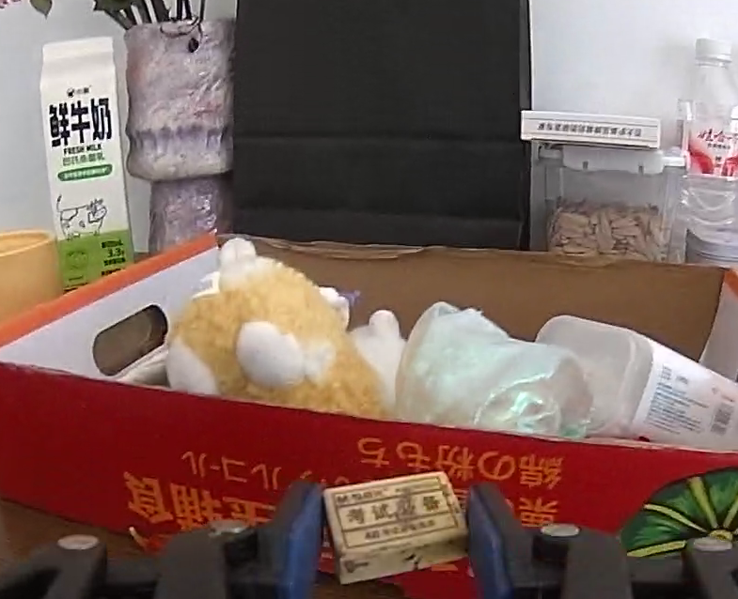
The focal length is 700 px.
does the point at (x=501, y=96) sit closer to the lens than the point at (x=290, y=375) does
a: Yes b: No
b
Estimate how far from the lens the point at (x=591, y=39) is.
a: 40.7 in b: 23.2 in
b
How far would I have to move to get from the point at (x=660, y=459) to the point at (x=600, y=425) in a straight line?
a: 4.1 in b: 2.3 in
b
